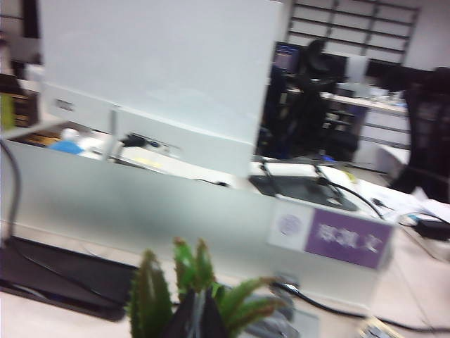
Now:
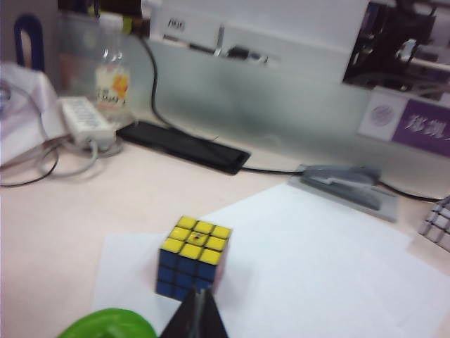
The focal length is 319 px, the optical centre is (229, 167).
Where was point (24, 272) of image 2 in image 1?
out of view
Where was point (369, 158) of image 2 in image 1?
[284, 268]
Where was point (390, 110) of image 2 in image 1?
[298, 220]
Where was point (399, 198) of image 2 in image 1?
[319, 317]
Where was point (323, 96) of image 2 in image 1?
[225, 203]
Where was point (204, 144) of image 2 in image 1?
[87, 269]
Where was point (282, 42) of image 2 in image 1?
[182, 131]
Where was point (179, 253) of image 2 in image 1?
out of view
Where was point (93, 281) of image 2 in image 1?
out of view
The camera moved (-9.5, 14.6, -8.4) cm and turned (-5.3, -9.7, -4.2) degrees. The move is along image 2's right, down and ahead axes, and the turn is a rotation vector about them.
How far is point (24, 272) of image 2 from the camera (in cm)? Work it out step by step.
Same point in image 1: out of view, so can't triangulate
Depth by eye ≈ 31.7 cm
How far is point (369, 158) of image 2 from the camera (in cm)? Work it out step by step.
Same point in image 1: (284, 268)
Lens distortion: small
With the camera's turn undone = (284, 268) rotated by (5.3, 9.7, 4.2) degrees = (333, 246)
Disparity in y = 246 - 158 = 88 px
Pixels from centre = 246 - 167 = 79 px
Depth = (focal length · move down - pixels from centre · move ahead) / disparity = (319 · 14.6 - 79 · (-8.4)) / 88 = (4657.4 - (-663.6)) / 88 = 5321 / 88 = 60.5 cm
